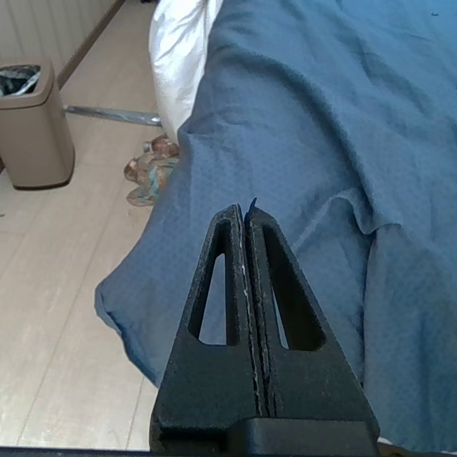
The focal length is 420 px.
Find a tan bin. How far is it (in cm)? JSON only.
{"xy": [26, 122], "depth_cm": 99.9}
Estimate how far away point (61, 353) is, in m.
0.86
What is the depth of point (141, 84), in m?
1.50
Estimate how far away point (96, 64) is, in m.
1.57
